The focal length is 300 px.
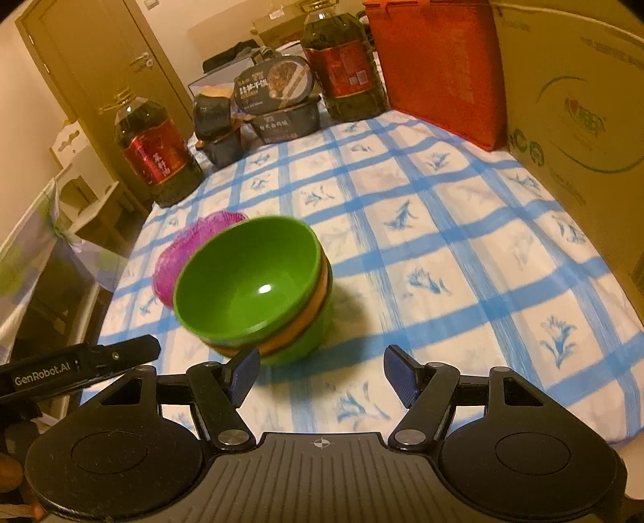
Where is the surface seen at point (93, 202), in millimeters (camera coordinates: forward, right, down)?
(1423, -1392, -467)

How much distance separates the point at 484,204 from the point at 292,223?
0.880ft

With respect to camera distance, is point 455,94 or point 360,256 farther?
point 455,94

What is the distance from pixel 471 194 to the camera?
15.23 inches

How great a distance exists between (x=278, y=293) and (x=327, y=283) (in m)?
0.09

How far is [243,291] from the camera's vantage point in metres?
0.35

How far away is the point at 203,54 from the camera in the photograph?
1.35 m

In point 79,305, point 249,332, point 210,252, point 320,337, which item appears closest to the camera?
point 249,332

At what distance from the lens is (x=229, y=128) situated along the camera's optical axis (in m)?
0.66

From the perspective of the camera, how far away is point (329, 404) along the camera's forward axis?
0.28 m

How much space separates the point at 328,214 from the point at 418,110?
1.149 ft

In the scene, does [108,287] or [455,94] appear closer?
[455,94]

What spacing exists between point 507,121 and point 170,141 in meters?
0.72

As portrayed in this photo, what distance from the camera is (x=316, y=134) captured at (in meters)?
0.66

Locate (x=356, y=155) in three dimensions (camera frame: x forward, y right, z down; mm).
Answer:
(547, 69, -239)

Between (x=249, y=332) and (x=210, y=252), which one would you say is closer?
(x=249, y=332)

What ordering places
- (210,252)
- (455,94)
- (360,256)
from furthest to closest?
(455,94) → (360,256) → (210,252)

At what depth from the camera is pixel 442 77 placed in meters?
0.42

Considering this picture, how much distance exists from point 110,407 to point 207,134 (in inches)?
28.95

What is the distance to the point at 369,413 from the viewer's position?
26.3 cm

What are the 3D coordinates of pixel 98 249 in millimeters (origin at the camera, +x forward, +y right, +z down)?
(867, -800, -107)

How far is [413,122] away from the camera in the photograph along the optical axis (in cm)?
57.2

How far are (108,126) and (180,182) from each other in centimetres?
159.8
